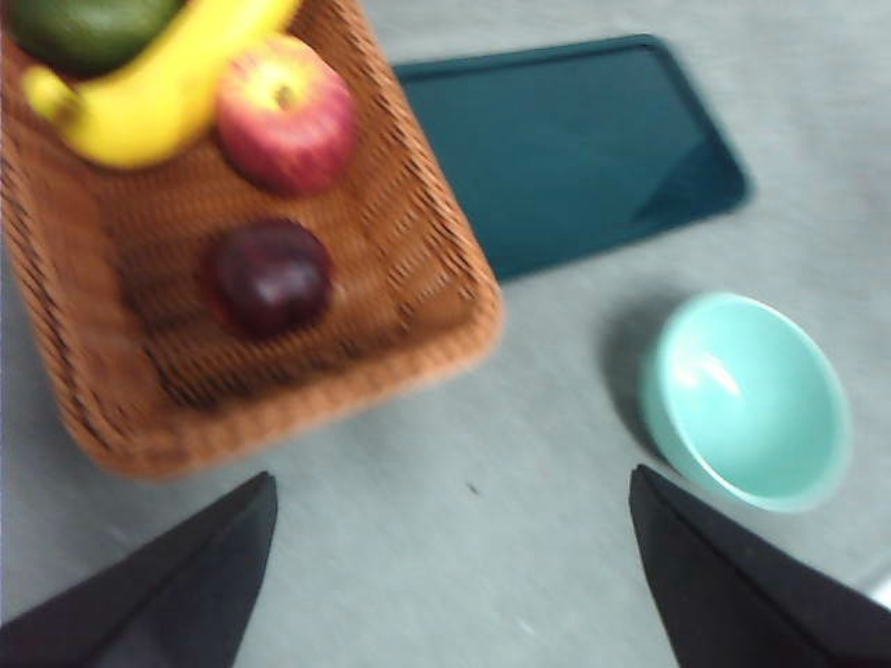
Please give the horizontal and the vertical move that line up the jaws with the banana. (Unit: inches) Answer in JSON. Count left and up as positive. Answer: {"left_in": 5.8, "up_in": 3.0}
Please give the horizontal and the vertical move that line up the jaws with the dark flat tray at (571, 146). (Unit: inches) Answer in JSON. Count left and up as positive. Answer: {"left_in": -3.2, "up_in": 1.5}
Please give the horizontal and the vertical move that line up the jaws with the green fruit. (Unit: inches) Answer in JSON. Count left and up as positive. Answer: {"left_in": 7.2, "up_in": 4.1}
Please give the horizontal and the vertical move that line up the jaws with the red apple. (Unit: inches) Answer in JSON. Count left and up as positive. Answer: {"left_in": 3.3, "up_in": 2.5}
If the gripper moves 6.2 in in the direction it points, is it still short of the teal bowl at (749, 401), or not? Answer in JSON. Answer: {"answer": true}
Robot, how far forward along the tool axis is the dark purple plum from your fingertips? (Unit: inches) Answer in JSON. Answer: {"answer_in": 6.6}
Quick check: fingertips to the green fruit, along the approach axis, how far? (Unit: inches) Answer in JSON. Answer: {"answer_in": 9.4}
